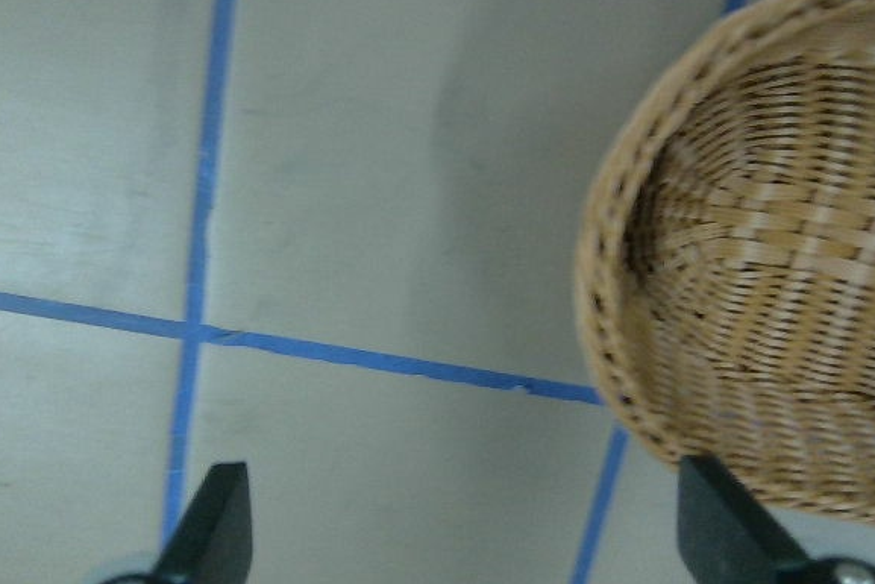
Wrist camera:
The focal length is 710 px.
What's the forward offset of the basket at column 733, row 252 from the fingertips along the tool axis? 196 millimetres
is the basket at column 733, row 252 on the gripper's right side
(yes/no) yes
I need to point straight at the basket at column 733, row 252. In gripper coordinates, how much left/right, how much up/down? 150 millimetres to the right, 21 millimetres up
